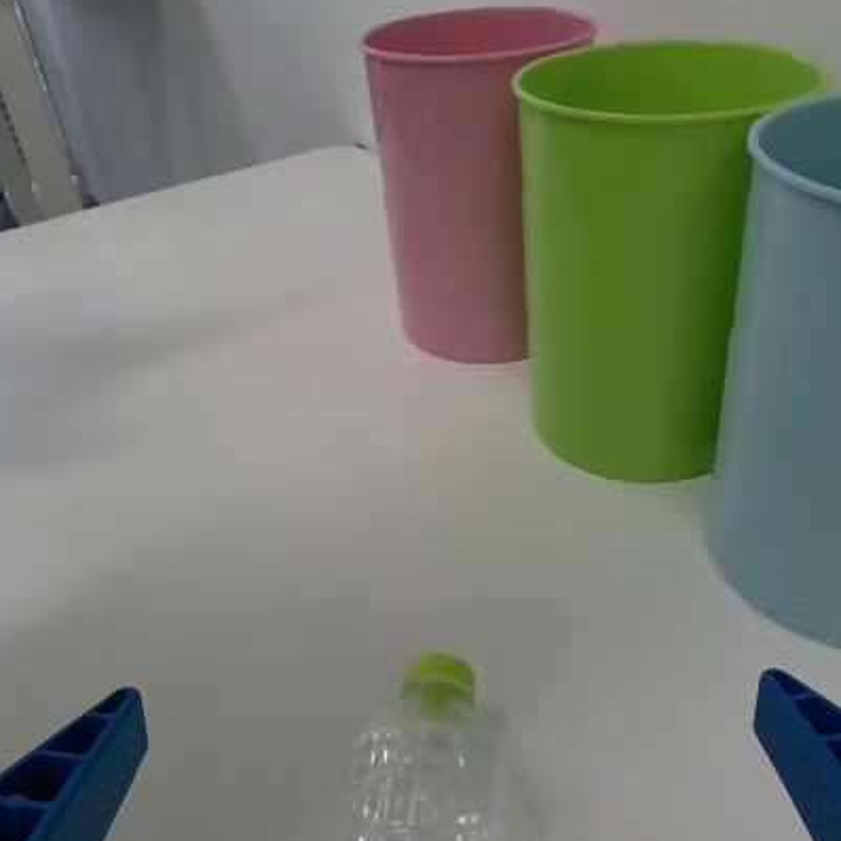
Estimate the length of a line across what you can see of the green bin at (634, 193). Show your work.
Real size ≈ 26.7 cm
Edge pixels: (669, 43), (669, 478)
Apparent size = 478 - 43 = 435 px
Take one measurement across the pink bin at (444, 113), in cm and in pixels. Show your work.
Real size ≈ 25.7 cm
Edge pixels: (412, 342), (485, 10)
Apparent size = sqrt((485 - 412)^2 + (342 - 10)^2) = 340 px
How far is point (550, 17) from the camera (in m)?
0.606
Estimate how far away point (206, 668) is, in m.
0.426
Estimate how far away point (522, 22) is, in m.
0.618
